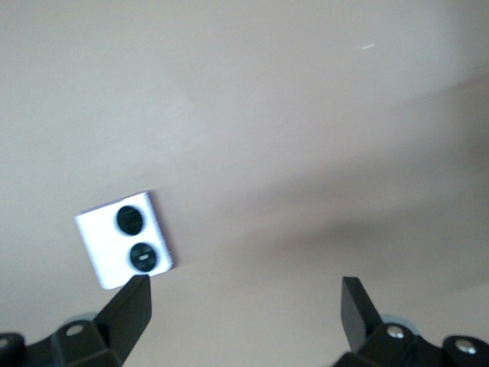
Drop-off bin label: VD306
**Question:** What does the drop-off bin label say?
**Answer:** The drop-off bin label says VD306.

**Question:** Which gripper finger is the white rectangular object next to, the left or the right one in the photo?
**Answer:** Left

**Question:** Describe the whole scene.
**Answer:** A pale rectangular object with two dark circles lies on a plain, light greyish surface. Two black gripper fingers reach in from the bottom edge. A soft shadow falls across part of the surface.

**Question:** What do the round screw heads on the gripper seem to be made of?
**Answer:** Shiny metal

**Question:** how much do we shift the wrist sideways to center the fingers on the spot at (124,237)
Tell me briefly.
**Answer:** Something like 0.142 m left.

**Question:** If the end effector travels 0.4 m straight along where it's pointed, does it stop short of the spot at (124,237)?
**Answer:** No.

